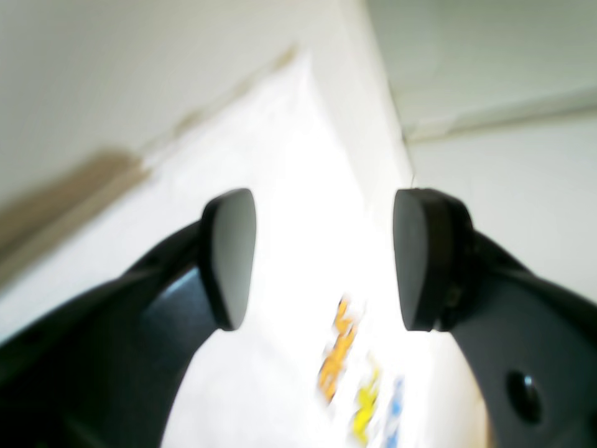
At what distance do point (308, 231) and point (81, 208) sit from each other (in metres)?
0.197

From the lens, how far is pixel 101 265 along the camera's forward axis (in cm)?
18.7

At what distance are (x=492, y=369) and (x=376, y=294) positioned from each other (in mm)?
378

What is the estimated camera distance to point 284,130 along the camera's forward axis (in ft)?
1.065

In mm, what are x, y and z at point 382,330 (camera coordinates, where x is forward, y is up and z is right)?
(437, -140, 111)

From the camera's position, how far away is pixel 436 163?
1.801 ft

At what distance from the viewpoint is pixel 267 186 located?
29.7 cm

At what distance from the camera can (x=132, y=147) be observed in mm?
208

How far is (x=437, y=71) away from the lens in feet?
1.501

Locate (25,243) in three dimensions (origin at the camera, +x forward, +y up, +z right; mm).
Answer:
(163, -9, -122)

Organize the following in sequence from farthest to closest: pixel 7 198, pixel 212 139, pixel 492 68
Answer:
pixel 492 68, pixel 212 139, pixel 7 198

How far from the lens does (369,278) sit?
1.396ft

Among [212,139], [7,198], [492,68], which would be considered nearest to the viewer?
[7,198]

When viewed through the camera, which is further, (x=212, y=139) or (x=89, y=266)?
(x=212, y=139)

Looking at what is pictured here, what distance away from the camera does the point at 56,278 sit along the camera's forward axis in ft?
0.559

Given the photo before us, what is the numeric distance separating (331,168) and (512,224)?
386 mm

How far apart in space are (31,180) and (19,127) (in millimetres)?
25

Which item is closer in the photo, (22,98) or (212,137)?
(22,98)

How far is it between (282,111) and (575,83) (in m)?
0.372

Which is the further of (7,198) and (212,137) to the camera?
(212,137)

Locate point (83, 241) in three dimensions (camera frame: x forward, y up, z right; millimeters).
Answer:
(182, -9, -108)

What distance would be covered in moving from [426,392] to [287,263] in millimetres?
404

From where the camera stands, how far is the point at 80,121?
187 mm
